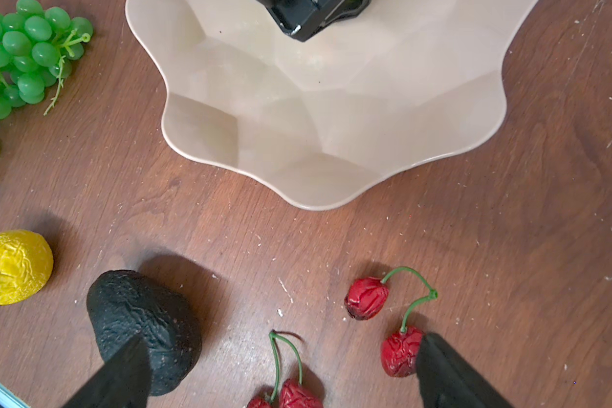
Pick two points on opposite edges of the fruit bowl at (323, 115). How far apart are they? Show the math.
Real span ≈ 22.8 cm
Edges: (158, 67), (521, 23)
Apparent span = √((521 - 158)² + (67 - 23)²) = 366 px
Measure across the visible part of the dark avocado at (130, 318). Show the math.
Real span ≈ 8.9 cm
Edges: (90, 288), (193, 365)
Apparent span = √((193 - 90)² + (365 - 288)²) = 129 px
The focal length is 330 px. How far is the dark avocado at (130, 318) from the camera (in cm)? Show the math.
Depth = focal length · real span / apparent span = 330 · 8.9 / 129 = 22.8 cm
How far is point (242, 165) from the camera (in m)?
0.21
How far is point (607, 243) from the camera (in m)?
0.21
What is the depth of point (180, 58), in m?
0.24
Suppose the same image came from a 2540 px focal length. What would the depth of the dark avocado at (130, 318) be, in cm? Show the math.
Depth = focal length · real span / apparent span = 2540 · 8.9 / 129 = 175.2 cm
